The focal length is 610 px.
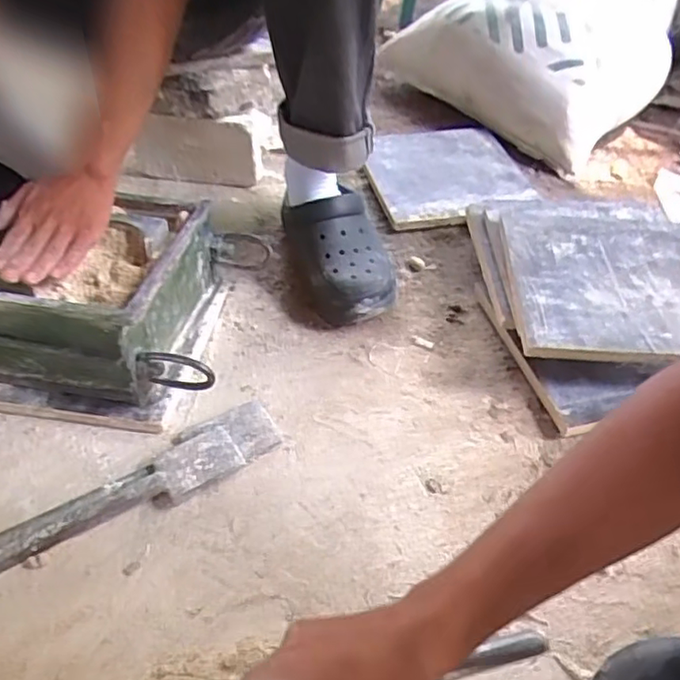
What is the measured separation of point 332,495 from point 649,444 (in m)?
0.340

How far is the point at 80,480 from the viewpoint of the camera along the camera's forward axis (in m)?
0.595

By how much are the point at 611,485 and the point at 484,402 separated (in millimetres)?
355

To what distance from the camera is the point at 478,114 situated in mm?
1085

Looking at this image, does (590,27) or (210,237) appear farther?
(590,27)

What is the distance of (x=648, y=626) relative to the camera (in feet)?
1.699

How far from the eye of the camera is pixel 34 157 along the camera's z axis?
1.005 m

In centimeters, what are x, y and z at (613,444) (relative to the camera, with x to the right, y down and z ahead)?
(15.4, 6.0, 33.3)

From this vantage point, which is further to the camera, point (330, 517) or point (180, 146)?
point (180, 146)

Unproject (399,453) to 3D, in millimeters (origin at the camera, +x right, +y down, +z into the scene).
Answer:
(64, 123, 636)

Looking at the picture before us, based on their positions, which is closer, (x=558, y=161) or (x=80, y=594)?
(x=80, y=594)

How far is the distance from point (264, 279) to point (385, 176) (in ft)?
0.955

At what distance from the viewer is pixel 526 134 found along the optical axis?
1046 mm

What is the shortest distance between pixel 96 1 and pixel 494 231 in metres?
0.567

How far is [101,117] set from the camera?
3.238ft

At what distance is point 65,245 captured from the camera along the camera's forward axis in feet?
2.066

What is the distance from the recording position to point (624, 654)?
0.480 metres

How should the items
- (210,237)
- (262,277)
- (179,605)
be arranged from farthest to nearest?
(262,277), (210,237), (179,605)

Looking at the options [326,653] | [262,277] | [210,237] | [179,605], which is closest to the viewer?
[326,653]

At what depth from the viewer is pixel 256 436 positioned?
0.630 metres

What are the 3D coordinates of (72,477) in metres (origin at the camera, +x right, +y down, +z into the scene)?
(-0.265, 0.139, 0.595)

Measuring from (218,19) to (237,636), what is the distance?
670 millimetres

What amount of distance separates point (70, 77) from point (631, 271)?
77.3 centimetres
